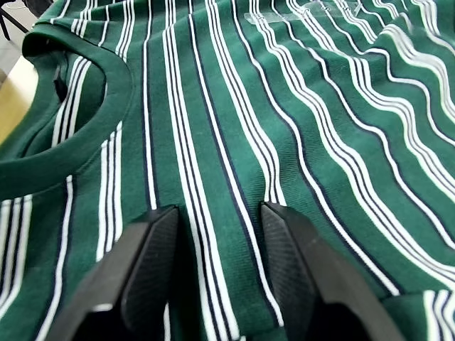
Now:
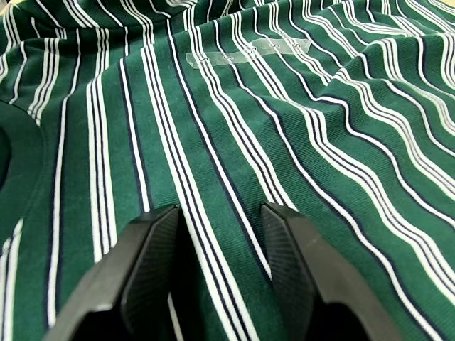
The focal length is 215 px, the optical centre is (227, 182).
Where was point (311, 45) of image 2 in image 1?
[360, 9]
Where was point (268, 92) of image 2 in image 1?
[318, 44]
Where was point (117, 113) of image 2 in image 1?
[191, 53]
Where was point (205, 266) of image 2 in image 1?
[262, 161]
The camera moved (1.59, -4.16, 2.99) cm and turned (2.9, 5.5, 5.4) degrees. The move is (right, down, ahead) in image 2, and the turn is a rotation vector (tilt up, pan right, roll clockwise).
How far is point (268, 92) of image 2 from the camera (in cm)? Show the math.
Same point in image 1: (318, 44)
Lens distortion: small
With the camera's turn undone = (318, 44) rotated by (-2.9, -5.5, -5.4) degrees = (280, 56)
Disparity in y = 56 - 92 = -36 px
Pixels from centre = 56 - 182 = -126 px
Depth = (focal length * move down - pixels from centre * move ahead) / disparity = (215 * (-4.16) - (-126) * 2.99) / (-36) = (-894.4 - (-376.74)) / (-36) = -517.66 / (-36) = 14.4 cm
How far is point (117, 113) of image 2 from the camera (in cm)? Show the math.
Same point in image 1: (191, 53)
Lens distortion: small
With the camera's turn undone = (191, 53) rotated by (-2.9, -5.5, -5.4) degrees = (159, 69)
Disparity in y = 69 - 113 = -44 px
Pixels from centre = 69 - 182 = -113 px
Depth = (focal length * move down - pixels from centre * move ahead) / disparity = (215 * (-4.16) - (-113) * 2.99) / (-44) = (-894.4 - (-337.87)) / (-44) = -556.53 / (-44) = 12.6 cm
